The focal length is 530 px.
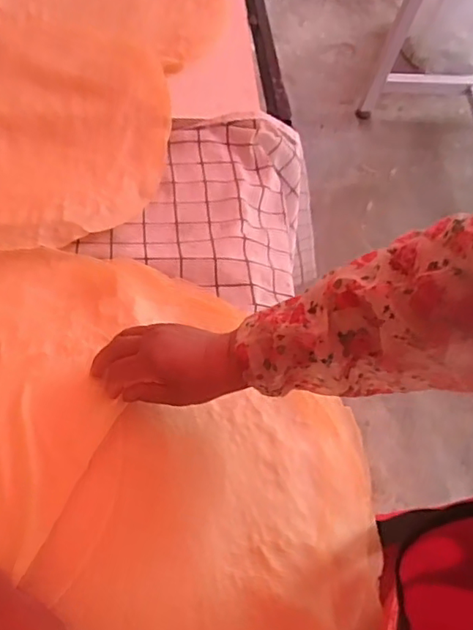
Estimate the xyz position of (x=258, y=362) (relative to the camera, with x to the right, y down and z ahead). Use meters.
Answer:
(0.014, 0.042, 0.445)

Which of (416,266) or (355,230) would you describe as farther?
(355,230)

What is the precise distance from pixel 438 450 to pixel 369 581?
3.474 feet

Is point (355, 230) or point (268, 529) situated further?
point (355, 230)

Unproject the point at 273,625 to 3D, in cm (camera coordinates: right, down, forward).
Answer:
(3.1, 27.2, 44.4)

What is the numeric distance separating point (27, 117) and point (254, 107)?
31.5 cm

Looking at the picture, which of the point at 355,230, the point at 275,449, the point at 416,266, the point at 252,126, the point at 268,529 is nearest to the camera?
the point at 416,266

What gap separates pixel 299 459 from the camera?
1.794 ft

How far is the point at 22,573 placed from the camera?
390 mm

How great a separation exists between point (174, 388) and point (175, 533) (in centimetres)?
13.3

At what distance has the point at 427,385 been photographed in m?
0.444

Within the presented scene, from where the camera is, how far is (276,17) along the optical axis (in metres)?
2.384

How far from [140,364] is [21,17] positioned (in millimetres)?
685

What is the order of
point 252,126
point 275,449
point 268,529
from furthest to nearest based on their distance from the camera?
point 252,126 > point 275,449 > point 268,529

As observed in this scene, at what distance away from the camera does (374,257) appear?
43.0 centimetres

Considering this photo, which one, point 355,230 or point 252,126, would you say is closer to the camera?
point 252,126

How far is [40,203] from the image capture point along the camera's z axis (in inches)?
26.31

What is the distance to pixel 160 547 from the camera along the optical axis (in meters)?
0.447

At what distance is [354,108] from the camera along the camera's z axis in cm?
213.2

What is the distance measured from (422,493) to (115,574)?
1.111 m

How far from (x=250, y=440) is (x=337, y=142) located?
164.5cm

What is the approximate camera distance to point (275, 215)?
77.6 centimetres

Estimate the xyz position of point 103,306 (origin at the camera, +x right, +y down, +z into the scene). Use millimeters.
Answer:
(-150, -6, 578)
